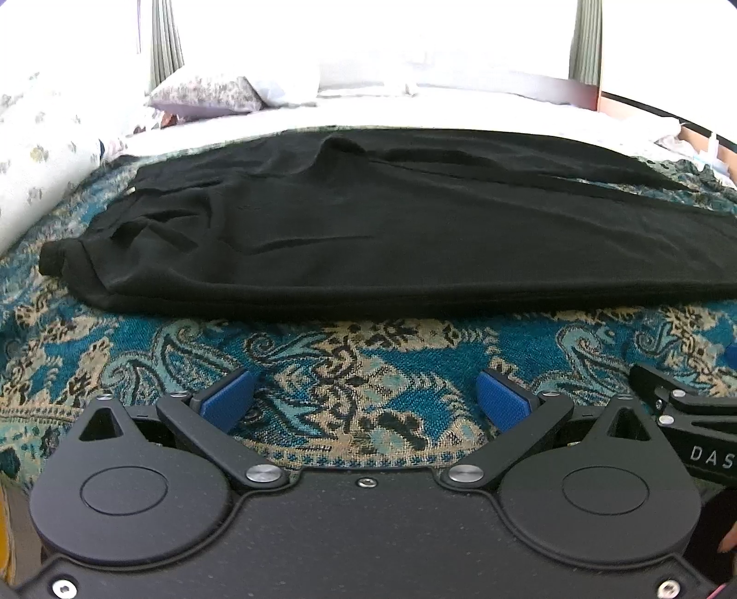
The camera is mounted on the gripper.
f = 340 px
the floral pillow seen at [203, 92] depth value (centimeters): 89.9
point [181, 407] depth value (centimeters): 8.0
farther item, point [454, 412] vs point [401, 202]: point [401, 202]
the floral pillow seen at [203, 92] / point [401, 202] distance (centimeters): 100.5
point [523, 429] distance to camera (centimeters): 7.4
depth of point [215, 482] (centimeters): 5.3
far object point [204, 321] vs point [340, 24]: point [340, 24]
